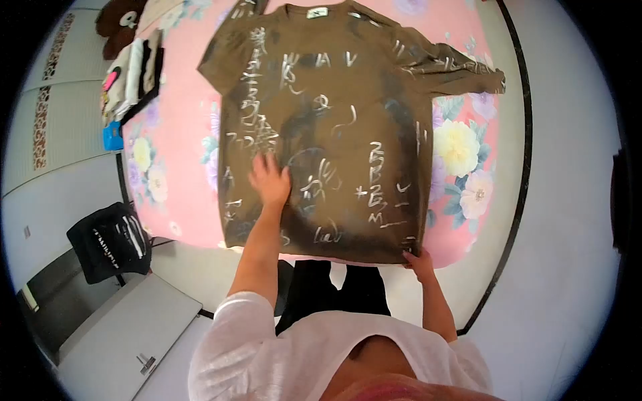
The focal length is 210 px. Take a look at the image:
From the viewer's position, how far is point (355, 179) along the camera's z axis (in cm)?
52.2

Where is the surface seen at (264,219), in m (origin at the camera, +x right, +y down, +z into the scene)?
(-0.110, 0.041, 0.451)

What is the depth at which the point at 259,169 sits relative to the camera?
55.0cm

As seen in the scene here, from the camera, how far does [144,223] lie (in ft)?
2.68

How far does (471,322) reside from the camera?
3.562ft

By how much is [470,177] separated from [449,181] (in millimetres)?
72

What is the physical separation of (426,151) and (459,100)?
18.6 cm

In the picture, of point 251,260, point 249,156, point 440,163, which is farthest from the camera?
point 249,156

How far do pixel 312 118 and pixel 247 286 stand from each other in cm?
42.9

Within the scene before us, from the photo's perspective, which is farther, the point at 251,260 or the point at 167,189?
the point at 167,189

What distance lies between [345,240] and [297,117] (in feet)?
1.21

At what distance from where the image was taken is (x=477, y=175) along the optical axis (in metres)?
0.44

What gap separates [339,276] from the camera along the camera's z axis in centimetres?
76.8

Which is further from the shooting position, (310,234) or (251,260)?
(310,234)

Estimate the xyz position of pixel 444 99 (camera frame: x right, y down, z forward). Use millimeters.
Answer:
(346, -269, 412)

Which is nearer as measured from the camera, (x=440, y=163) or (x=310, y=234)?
(x=440, y=163)

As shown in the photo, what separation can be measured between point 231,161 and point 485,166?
75.2 centimetres

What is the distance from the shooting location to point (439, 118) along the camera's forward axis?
430mm

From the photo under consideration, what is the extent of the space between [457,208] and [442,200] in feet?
0.21

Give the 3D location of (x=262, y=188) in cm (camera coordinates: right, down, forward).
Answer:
(-14.1, -3.4, 55.5)

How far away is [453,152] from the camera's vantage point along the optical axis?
0.45m

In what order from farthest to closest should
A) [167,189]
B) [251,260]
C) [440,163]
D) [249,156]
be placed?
1. [167,189]
2. [249,156]
3. [440,163]
4. [251,260]

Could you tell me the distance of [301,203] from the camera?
0.58 metres
